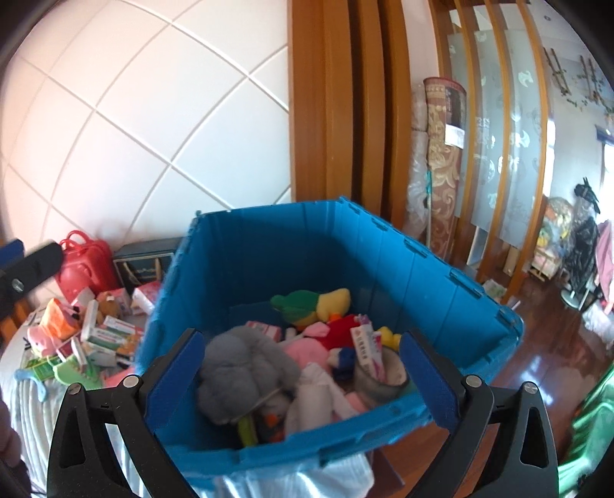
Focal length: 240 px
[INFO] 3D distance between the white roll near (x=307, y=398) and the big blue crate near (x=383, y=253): 34 cm.
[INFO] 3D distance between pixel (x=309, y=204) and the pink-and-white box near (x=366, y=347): 47 cm.
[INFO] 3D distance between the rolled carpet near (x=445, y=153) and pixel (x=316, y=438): 125 cm.
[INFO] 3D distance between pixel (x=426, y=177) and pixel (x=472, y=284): 94 cm.
